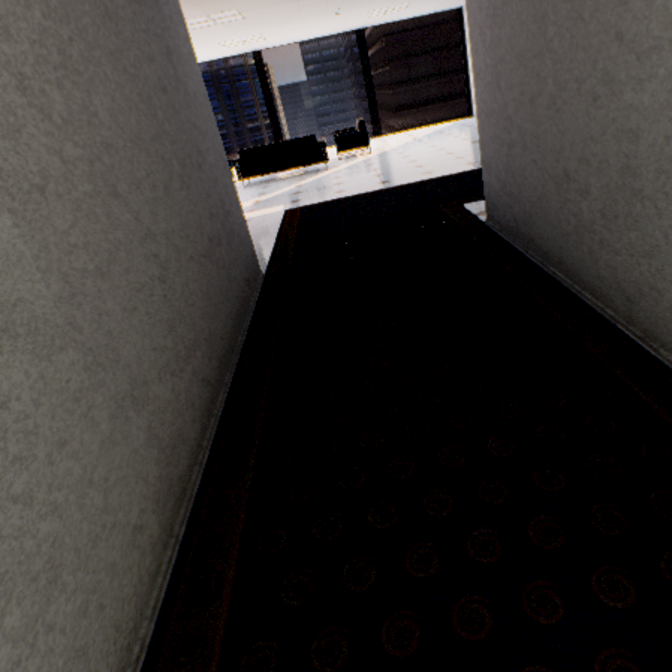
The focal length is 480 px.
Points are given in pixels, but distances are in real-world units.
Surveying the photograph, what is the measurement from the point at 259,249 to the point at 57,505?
4.57 m

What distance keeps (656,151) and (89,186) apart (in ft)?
7.65

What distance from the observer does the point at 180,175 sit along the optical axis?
289 cm

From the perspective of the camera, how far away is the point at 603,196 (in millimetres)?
2419

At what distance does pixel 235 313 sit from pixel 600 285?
7.93ft

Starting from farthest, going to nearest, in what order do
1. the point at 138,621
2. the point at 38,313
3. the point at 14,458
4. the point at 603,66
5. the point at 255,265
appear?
the point at 255,265, the point at 603,66, the point at 138,621, the point at 38,313, the point at 14,458

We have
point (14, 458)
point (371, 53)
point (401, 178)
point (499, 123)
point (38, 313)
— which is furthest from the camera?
point (371, 53)

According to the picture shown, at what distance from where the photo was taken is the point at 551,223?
3.16 m

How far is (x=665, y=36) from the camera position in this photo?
1.70m

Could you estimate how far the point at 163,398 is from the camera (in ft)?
7.02

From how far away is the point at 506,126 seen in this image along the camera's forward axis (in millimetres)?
3536

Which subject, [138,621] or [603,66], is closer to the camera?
[138,621]

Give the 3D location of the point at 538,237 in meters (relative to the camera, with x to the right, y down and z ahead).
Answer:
(1.53, -0.76, 3.45)

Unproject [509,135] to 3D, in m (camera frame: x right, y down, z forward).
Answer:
(1.36, -1.57, 3.52)

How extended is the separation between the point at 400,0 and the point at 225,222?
29.3 feet

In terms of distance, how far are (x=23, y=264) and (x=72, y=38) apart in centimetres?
113

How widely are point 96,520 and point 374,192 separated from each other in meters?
6.40

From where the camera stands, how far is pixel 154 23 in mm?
2969

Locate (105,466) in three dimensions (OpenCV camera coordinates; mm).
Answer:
(-736, 407, 1644)

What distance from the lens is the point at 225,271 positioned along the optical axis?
345 cm

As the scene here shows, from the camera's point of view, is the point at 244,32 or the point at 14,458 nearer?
the point at 14,458

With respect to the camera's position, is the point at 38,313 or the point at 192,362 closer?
the point at 38,313

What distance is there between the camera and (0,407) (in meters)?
1.26
